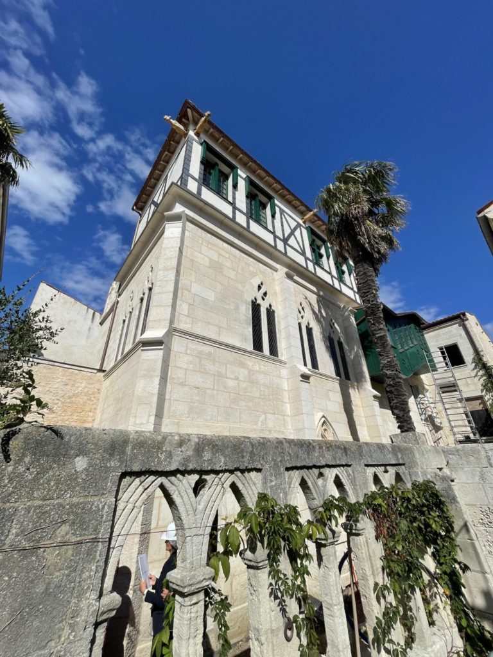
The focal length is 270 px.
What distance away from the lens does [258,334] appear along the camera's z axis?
8617 mm

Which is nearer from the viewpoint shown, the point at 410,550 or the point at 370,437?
the point at 410,550

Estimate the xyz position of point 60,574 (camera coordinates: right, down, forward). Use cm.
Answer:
(-81, 107, 116)

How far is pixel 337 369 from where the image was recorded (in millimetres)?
11258

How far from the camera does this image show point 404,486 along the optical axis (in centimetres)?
303

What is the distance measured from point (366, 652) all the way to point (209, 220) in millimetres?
9478

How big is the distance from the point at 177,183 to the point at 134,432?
9067mm

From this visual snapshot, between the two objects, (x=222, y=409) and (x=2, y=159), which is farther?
(x=2, y=159)

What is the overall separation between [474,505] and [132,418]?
18.0ft

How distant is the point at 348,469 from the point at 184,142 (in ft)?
39.5

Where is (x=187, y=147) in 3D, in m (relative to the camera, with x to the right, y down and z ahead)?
(-2.16, -6.65, 9.80)

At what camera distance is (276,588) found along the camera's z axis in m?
1.67

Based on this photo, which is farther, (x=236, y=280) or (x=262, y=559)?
(x=236, y=280)

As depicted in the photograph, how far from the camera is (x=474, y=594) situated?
3.12 m

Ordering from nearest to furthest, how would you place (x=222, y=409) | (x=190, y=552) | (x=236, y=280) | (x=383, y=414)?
(x=190, y=552)
(x=222, y=409)
(x=236, y=280)
(x=383, y=414)

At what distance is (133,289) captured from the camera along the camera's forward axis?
9.91 metres

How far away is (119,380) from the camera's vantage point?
23.6 feet

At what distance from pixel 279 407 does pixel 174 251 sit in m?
5.25

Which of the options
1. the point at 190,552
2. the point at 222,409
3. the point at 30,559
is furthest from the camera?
the point at 222,409

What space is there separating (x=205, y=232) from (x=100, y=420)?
21.5 feet

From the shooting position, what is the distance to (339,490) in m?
2.41

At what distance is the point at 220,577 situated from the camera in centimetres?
432

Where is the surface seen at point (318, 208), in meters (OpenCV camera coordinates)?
(2.81, -4.71, 10.51)
